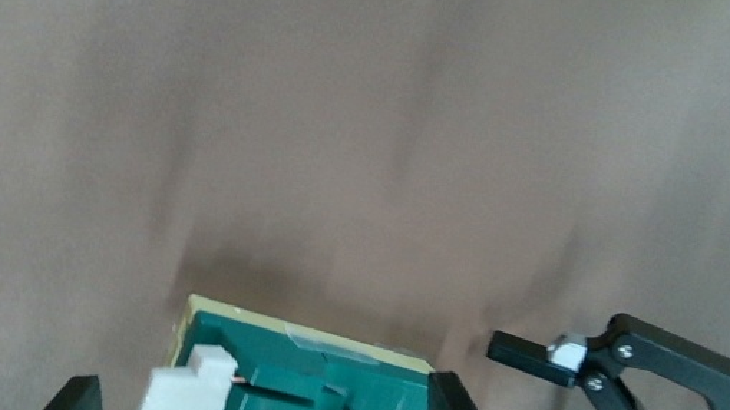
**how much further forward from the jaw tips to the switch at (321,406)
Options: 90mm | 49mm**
49mm

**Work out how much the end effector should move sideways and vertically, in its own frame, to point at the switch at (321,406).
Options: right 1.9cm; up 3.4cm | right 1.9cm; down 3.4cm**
right 1.9cm; down 3.4cm

